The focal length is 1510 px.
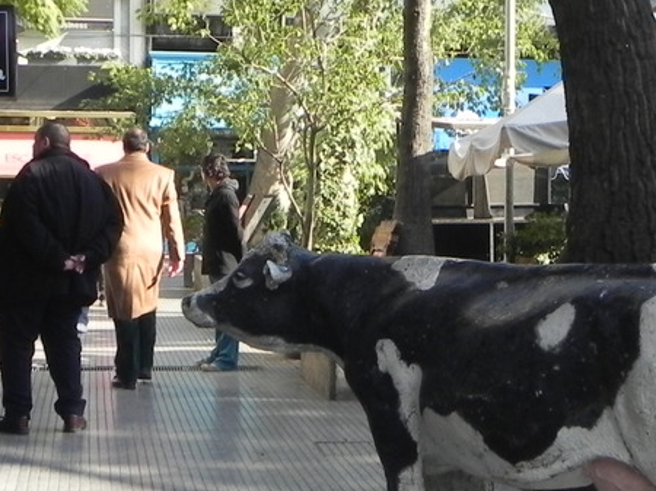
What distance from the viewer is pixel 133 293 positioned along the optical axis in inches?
441

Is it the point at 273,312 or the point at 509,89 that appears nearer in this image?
the point at 273,312

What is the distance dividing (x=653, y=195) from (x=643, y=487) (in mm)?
1788

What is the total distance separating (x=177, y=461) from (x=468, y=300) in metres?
3.74

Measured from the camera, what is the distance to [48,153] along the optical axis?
381 inches

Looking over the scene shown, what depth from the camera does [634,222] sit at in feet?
21.7

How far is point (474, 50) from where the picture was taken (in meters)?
24.3

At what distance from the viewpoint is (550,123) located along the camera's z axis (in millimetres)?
12987

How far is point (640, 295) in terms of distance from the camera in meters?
5.11

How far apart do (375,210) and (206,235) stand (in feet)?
43.8

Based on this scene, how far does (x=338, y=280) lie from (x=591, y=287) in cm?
101

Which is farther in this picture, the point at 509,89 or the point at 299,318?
the point at 509,89

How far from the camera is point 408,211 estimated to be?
12.5m

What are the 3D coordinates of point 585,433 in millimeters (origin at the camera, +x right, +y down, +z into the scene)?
(861, 631, 5170)

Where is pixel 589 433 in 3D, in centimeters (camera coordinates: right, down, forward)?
(87, 63, 517)

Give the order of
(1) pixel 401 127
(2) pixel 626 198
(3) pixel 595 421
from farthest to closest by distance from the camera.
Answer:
(1) pixel 401 127
(2) pixel 626 198
(3) pixel 595 421

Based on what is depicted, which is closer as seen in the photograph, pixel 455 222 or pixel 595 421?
pixel 595 421

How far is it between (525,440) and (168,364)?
8643 mm

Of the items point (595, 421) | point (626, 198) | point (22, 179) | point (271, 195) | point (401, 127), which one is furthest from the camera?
point (271, 195)

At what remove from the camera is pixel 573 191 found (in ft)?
22.4

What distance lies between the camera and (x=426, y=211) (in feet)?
41.0

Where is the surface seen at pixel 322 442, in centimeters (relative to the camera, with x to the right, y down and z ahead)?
(-3, 123, 950)

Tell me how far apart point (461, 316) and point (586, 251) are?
1.47m
